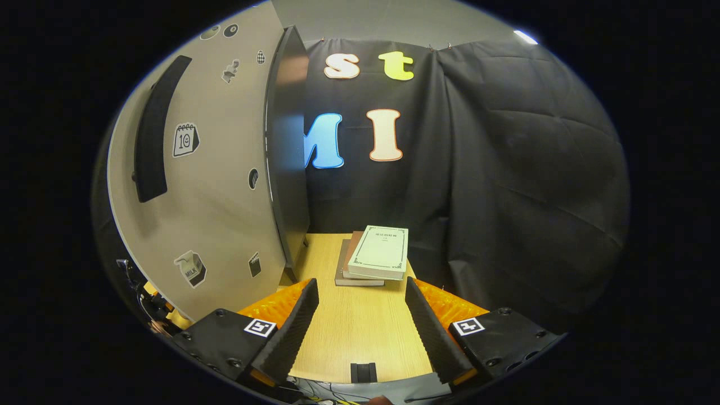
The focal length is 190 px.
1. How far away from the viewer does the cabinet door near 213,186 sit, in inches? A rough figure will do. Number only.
7
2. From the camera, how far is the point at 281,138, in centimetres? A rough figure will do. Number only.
37
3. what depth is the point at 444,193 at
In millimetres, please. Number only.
761
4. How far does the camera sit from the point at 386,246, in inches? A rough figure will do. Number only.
22
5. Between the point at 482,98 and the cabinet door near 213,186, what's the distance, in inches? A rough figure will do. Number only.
36
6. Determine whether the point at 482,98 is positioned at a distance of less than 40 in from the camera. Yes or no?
yes
